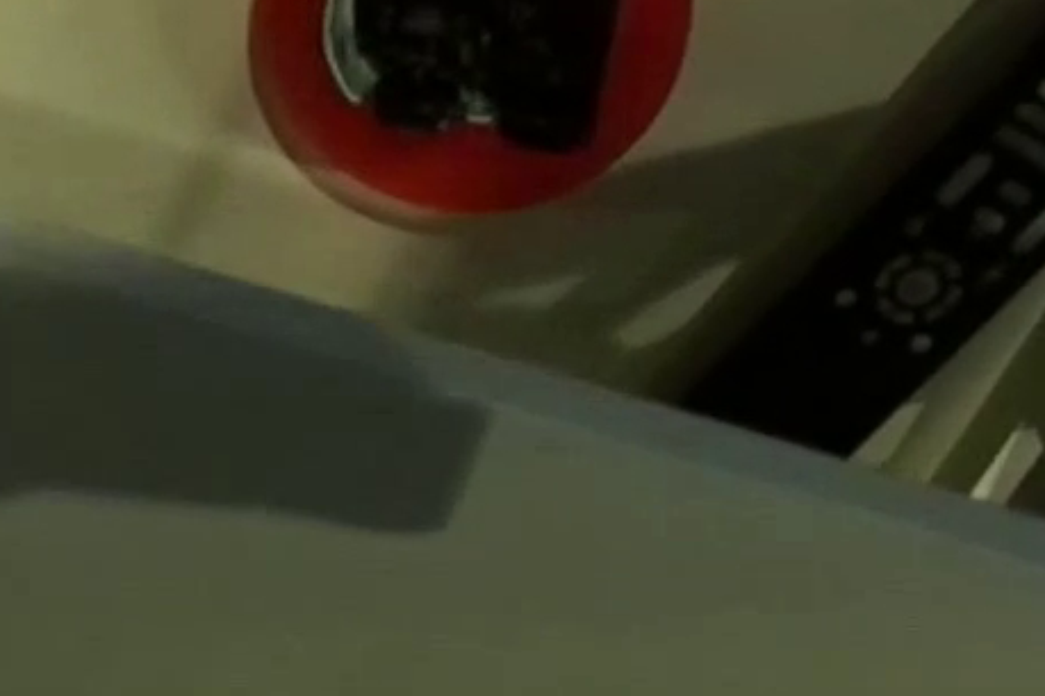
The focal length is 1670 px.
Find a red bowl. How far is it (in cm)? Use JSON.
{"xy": [474, 162], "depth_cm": 49.2}
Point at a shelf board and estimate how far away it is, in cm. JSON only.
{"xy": [438, 649], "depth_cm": 25.2}
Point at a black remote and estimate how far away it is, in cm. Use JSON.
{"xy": [939, 230], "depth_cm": 50.7}
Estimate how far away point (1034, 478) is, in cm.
54.7
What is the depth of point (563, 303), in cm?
56.2
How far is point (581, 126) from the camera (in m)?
0.474
